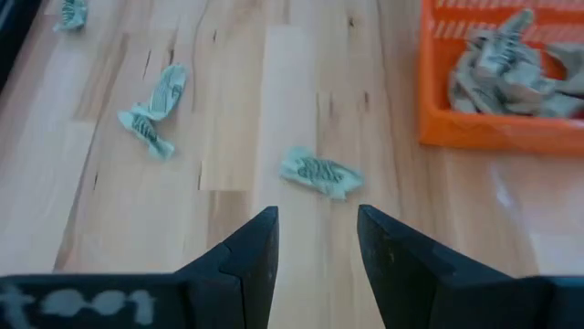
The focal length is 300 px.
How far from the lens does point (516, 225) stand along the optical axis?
18.2 centimetres

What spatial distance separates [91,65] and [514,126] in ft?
1.03

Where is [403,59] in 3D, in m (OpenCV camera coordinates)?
(0.087, -0.085, 0.232)

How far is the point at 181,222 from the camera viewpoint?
0.20 meters

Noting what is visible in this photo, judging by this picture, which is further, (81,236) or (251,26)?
(251,26)

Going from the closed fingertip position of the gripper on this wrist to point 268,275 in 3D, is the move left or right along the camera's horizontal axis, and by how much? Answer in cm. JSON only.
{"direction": "left", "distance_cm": 1.7}

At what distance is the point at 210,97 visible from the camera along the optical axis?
23.4 cm

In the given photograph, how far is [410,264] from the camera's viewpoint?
68 mm

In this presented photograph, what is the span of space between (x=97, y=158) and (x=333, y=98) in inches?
7.28

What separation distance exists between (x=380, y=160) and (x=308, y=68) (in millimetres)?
94

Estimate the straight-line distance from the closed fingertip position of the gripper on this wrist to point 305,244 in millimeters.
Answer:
84

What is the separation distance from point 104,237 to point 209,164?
0.09 meters

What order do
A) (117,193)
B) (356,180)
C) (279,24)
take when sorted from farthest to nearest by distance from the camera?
(279,24), (117,193), (356,180)

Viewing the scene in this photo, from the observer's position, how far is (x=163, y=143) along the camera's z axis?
21.3 centimetres

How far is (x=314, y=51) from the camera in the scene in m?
0.24

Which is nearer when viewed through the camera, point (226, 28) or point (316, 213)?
point (316, 213)

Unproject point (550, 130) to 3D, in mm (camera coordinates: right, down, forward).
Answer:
(132, -19, 150)

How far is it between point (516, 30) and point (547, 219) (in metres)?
0.12

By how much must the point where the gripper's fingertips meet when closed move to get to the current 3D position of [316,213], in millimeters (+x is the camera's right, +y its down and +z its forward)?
(4, 11, 85)

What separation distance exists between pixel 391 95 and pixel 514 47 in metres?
0.08

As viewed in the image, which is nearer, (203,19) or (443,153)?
(443,153)

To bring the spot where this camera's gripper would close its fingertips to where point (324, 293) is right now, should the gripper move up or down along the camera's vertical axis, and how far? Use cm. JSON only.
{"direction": "down", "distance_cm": 5.7}

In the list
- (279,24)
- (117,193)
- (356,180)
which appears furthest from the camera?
(279,24)

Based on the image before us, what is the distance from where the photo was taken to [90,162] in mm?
221

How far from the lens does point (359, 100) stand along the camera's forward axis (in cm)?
22.2

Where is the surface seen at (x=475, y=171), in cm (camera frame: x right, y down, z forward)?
(12.2, 0.3, 19.6)

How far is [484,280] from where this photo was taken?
0.181 feet
